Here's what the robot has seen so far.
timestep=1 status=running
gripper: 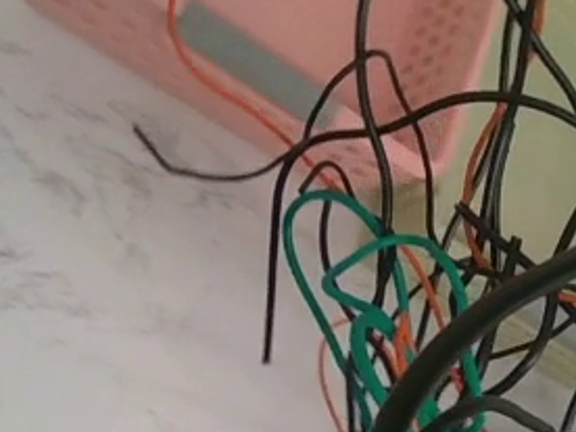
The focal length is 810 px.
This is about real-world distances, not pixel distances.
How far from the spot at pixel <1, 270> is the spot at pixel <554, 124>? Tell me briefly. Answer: About 0.385 meters.
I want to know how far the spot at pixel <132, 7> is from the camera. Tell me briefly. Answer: Somewhere near 0.358 meters.
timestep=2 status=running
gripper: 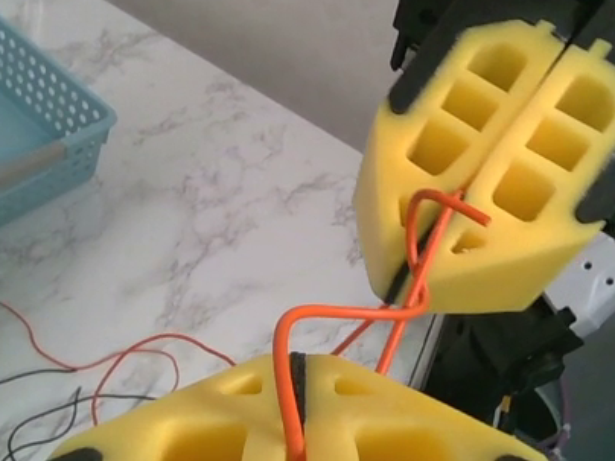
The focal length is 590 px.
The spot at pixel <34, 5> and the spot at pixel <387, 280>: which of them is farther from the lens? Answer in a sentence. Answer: The spot at pixel <34, 5> is further away.
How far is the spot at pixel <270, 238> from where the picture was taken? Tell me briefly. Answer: Close to 0.606 meters.
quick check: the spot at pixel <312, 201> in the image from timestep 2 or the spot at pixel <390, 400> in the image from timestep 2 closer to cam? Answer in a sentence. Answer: The spot at pixel <390, 400> in the image from timestep 2 is the nearer one.
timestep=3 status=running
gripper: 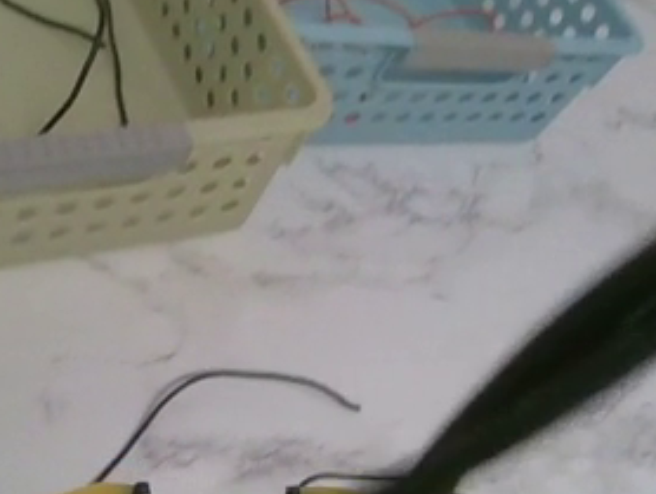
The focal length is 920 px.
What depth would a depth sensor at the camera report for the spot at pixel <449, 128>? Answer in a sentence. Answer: I'd say 0.484 meters.
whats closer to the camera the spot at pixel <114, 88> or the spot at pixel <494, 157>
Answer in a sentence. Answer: The spot at pixel <114, 88> sits closer.
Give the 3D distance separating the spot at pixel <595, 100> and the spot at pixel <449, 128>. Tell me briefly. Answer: Around 0.145 meters, point to point.
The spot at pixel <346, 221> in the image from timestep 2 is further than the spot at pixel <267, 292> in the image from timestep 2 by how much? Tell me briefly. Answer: Around 0.106 meters, I think.
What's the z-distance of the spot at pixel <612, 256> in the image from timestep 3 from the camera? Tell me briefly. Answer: Around 0.499 meters.
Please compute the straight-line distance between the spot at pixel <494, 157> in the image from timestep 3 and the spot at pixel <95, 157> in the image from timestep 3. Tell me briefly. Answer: About 0.278 meters apart.
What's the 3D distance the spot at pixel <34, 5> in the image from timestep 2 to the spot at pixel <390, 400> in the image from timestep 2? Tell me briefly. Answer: Looks like 0.792 meters.
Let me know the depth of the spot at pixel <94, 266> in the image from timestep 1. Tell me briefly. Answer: Looks like 0.385 meters.
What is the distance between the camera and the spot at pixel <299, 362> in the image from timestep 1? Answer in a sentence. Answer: Its depth is about 0.426 meters.
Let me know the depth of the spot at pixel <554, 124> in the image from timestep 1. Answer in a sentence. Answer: The spot at pixel <554, 124> in the image from timestep 1 sits about 0.571 meters away.
